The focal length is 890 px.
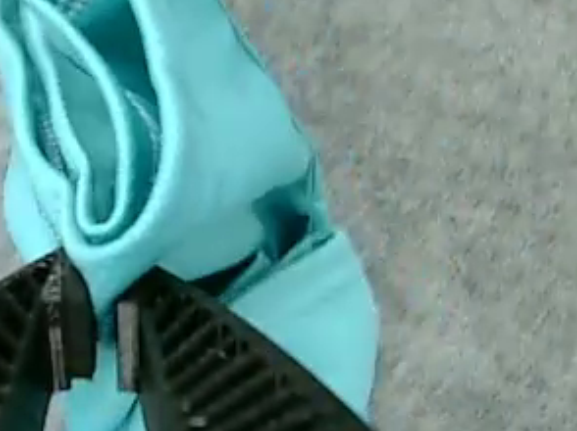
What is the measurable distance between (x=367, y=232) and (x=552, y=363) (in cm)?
7.5

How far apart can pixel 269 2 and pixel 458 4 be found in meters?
0.063

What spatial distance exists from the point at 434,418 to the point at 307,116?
0.348ft

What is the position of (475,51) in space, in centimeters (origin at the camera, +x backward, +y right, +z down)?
(-30.6, 6.1, -5.4)

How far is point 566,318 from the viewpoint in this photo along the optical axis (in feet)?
1.048

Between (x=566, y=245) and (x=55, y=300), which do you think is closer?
(x=55, y=300)

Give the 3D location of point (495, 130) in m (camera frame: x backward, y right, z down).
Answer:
(-0.309, 0.067, -0.029)

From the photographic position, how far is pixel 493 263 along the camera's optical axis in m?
0.312

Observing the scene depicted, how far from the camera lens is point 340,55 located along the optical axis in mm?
295

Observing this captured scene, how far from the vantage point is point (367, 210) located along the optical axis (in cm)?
30.0

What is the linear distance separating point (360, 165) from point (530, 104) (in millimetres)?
61

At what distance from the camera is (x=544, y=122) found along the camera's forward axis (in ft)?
1.029

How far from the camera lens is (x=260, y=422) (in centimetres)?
9.9

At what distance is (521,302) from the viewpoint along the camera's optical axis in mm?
315

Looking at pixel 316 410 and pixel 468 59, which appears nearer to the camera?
pixel 316 410

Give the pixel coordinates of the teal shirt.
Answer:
(150,128)

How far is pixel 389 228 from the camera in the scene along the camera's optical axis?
0.990 feet
